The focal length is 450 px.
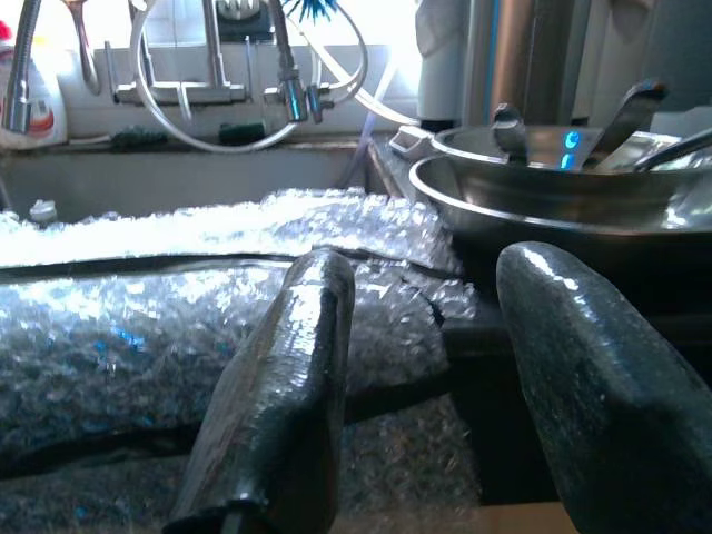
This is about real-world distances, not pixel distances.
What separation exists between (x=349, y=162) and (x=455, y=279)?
1.519 feet

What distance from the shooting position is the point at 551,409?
7.2cm

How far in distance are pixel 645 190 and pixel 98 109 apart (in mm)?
703

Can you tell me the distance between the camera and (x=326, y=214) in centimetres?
22.8

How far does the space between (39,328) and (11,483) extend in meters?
0.06

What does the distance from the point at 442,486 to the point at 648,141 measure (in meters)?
0.22

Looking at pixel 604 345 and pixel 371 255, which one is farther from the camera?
pixel 371 255

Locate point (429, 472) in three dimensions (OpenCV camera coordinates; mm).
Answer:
(28, 82, 173)

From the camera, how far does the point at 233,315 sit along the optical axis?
0.16 m

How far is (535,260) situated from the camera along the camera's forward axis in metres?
0.09

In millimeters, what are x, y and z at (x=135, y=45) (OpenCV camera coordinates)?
(-287, -276, 574)

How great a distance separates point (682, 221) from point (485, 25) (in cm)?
28.6

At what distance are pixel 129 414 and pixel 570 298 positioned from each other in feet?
0.49

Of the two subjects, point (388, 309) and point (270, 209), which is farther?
point (270, 209)

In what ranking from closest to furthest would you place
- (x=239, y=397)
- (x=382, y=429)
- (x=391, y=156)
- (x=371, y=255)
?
(x=239, y=397) < (x=382, y=429) < (x=371, y=255) < (x=391, y=156)

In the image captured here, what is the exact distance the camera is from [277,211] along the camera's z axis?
0.23 metres

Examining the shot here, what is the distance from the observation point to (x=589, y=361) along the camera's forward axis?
0.06m

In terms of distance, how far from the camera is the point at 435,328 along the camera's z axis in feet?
0.54

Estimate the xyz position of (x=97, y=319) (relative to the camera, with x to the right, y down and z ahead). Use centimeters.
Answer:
(-9.3, 2.1, 15.9)

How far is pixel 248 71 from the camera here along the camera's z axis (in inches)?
24.09

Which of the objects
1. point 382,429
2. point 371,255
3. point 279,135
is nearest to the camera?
point 382,429

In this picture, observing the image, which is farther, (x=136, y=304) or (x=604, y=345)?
(x=136, y=304)

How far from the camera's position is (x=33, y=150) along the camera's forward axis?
614 millimetres
